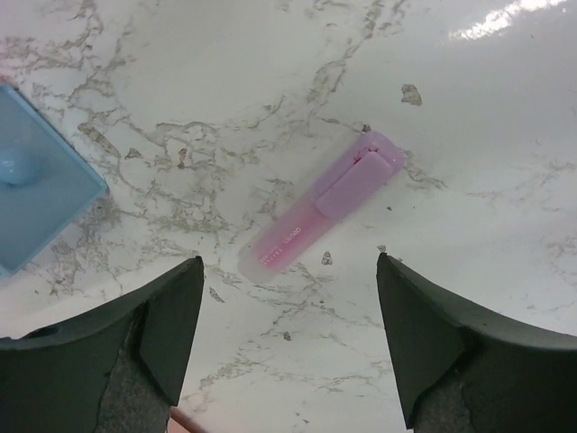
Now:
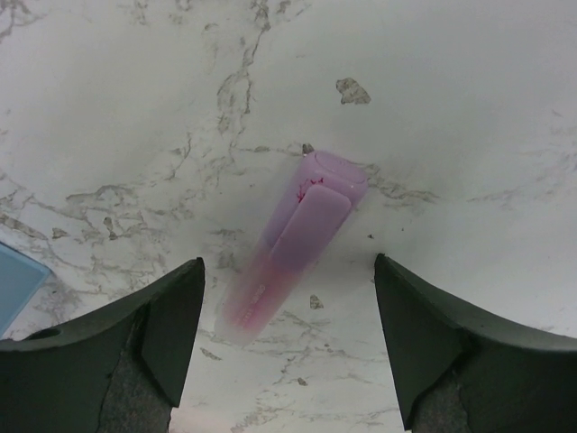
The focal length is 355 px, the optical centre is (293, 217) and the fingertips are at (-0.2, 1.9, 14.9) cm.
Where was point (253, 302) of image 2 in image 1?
[285, 242]
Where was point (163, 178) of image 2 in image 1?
[247, 126]
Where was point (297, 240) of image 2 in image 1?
[342, 194]
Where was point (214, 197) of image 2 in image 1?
[281, 150]
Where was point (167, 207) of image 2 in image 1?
[239, 151]
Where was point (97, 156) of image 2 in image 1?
[202, 96]
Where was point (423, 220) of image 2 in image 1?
[431, 203]
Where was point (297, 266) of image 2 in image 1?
[334, 216]
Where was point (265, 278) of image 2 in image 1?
[303, 222]
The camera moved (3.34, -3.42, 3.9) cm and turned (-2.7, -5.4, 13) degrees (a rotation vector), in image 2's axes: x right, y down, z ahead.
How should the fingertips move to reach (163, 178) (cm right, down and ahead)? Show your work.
In image 1: (247, 126)
Lens distortion: small
With the camera's turn undone = (247, 126) rotated by (2.7, 5.4, -13) degrees = (259, 118)
Disparity in x = 259 - 163 = 96 px
Pixels from centre = 259 - 293 = -34 px
Depth = (focal length * move right - pixels from centre * move ahead) / disparity = (355 * 3.34 - (-34) * 3.9) / 96 = (1185.7 - (-132.6)) / 96 = 1318.3 / 96 = 13.7 cm
Right of the camera = (x - centre x) * depth / focal length = (163 - 293) * 13.7 / 355 = -5.0 cm
Down from the camera = (y - centre y) * depth / focal length = (178 - 217) * 13.7 / 355 = -1.5 cm
Offset = (right, down, depth) - fingertips = (-5.0, -1.5, 13.7) - (-0.2, 1.9, 14.9) = (-4.8, -3.4, -1.2) cm
Is that point where the fingertips would close? no
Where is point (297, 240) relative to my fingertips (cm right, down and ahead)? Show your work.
In image 1: (342, 194)
Lens distortion: small
With the camera's turn undone = (342, 194) rotated by (2.7, 5.4, -13) degrees = (368, 162)
Disparity in y = 162 - 240 = -78 px
Pixels from centre = 162 - 217 = -55 px
Depth = (focal length * move down - pixels from centre * move ahead) / disparity = (355 * (-3.42) - (-55) * 3.9) / (-78) = (-1214.1 - (-214.5)) / (-78) = -999.6 / (-78) = 12.8 cm
Right of the camera = (x - centre x) * depth / focal length = (297 - 293) * 12.8 / 355 = 0.1 cm
Down from the camera = (y - centre y) * depth / focal length = (240 - 217) * 12.8 / 355 = 0.8 cm
Offset = (right, down, depth) - fingertips = (0.1, 0.8, 12.8) - (-0.2, 1.9, 14.9) = (0.3, -1.1, -2.1) cm
Is that point where the fingertips would close? no
